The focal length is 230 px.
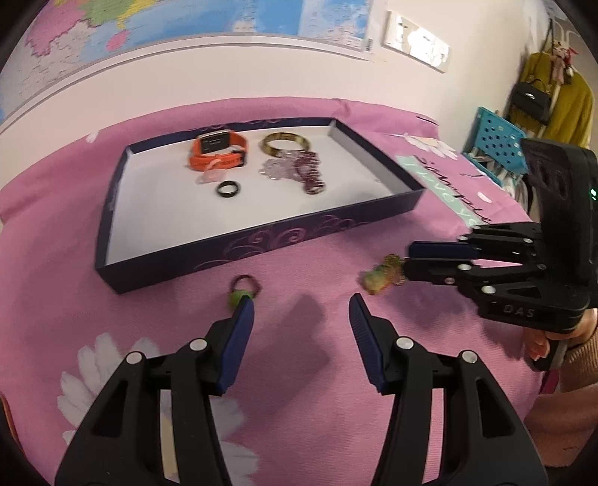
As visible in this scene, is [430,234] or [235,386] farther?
[430,234]

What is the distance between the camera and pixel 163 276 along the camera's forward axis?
0.135 m

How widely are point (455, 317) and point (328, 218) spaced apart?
13.5 cm

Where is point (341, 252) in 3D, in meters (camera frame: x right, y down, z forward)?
(0.032, 0.009, 0.180)

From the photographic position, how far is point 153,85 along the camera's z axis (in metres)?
0.220

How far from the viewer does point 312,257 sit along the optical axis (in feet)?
0.567

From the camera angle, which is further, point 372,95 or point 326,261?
point 372,95

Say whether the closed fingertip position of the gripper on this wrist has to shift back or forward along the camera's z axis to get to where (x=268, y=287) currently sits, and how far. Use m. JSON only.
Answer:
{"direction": "forward", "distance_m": 0.021}

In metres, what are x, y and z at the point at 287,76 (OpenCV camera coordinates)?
(-0.023, -0.273, 0.308)

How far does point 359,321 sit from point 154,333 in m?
0.121

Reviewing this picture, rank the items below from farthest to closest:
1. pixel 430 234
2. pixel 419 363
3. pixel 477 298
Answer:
pixel 430 234 → pixel 477 298 → pixel 419 363

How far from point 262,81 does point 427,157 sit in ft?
1.040

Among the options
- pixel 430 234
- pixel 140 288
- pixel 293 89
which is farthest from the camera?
pixel 293 89

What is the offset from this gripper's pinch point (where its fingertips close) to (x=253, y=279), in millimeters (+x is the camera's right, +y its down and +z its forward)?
(-32, -9, 23)

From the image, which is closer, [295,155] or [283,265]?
[283,265]

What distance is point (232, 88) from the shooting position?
28.7 cm

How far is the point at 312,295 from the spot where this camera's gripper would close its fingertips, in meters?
0.023

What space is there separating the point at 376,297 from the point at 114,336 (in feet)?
0.611

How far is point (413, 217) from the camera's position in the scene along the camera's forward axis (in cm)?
22.8

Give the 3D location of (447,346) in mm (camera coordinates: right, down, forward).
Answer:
(110, 79, 134)

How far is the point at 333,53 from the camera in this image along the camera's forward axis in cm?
30.1

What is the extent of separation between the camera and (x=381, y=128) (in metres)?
0.441

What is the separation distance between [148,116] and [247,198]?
0.747 ft

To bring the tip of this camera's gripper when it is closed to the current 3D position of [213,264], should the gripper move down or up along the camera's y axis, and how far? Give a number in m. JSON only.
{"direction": "up", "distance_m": 0.019}

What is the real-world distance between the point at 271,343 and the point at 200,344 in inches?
2.36

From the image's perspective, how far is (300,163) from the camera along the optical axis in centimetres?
23.1

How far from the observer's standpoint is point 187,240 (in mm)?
163
